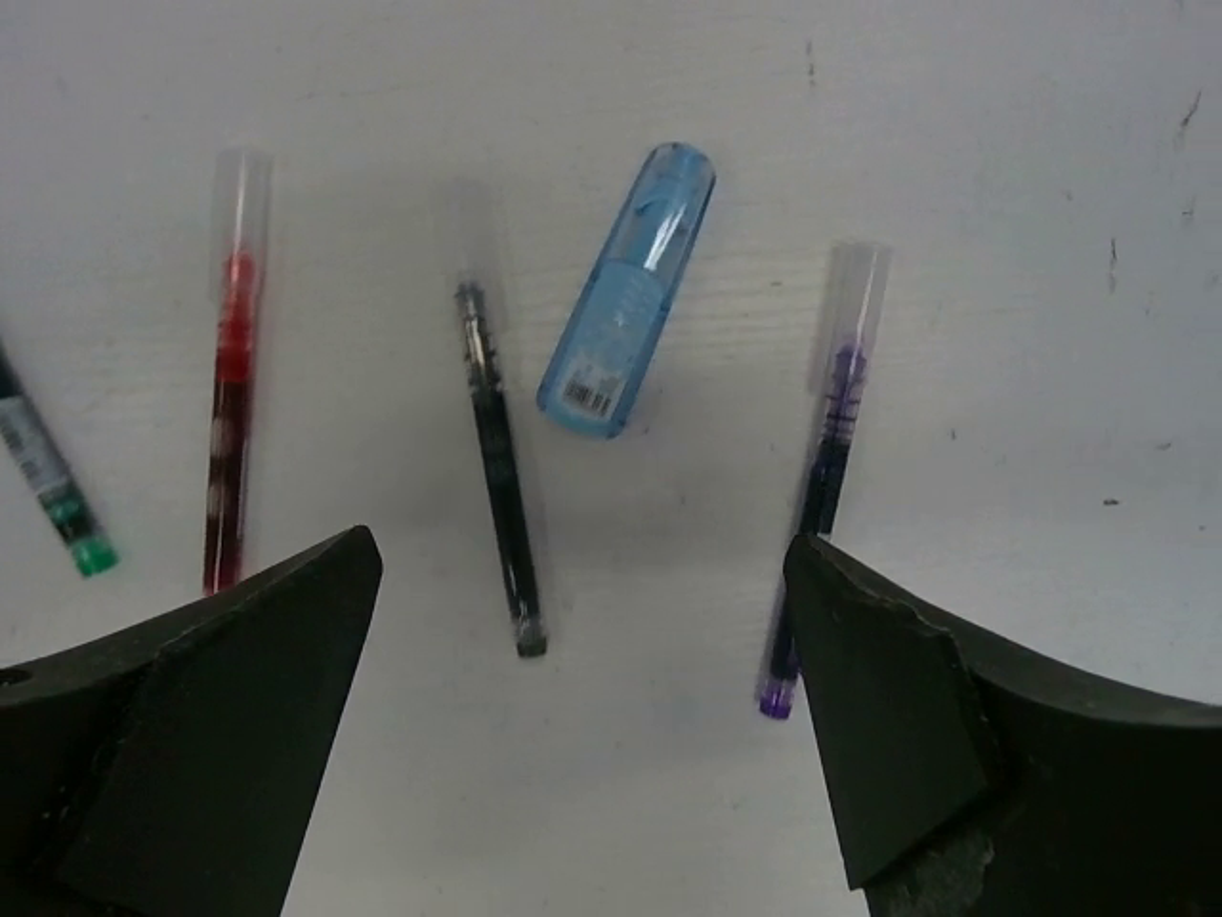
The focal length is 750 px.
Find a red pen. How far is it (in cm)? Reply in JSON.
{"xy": [231, 402], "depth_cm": 21.9}
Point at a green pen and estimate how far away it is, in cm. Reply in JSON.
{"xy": [48, 480], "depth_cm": 22.5}
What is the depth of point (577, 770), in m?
0.24
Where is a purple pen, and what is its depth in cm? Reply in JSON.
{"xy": [821, 480], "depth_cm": 21.6}
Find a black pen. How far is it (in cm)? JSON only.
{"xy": [501, 469], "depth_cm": 21.8}
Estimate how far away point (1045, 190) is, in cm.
21.0
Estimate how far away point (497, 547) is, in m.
0.23
